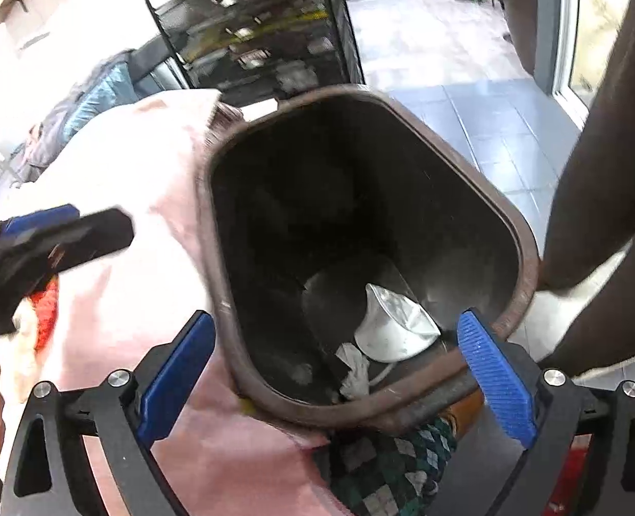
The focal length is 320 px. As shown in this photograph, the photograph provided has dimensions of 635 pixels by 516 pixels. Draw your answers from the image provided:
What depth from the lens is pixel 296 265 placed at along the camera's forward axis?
51.9 cm

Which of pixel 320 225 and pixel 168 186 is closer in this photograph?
pixel 168 186

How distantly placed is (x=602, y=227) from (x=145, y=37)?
1671 mm

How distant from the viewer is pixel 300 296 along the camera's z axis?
1.771ft

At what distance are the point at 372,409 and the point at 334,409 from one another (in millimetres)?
20

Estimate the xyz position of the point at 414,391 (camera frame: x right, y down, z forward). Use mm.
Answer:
(48, 70, 147)

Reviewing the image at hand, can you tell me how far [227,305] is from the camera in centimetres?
20.0

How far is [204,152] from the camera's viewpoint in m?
0.298

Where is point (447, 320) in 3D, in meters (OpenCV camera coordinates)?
(0.172, 0.086, 0.390)

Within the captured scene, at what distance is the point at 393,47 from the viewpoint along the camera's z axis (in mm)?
1874

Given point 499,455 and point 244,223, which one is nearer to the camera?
point 244,223

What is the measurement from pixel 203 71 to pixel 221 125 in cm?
26.6

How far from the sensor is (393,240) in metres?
0.477

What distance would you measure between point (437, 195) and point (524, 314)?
5.86 inches

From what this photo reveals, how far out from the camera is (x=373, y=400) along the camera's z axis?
0.492 ft

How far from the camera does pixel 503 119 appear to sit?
1059mm

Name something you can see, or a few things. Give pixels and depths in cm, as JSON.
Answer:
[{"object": "white face mask", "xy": [396, 326], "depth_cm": 43.3}, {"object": "crumpled white wrapper", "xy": [355, 370], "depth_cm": 43.4}]
